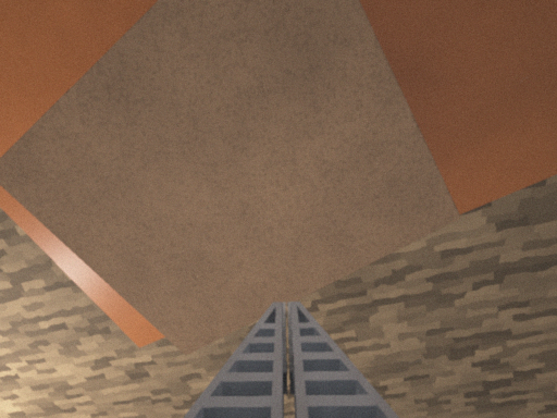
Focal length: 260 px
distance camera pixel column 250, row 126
5.8in.

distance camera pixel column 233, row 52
5.2in.

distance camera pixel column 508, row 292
11.0in.

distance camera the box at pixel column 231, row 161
6.1in.

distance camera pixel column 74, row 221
6.9in.

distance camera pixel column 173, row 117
5.7in.

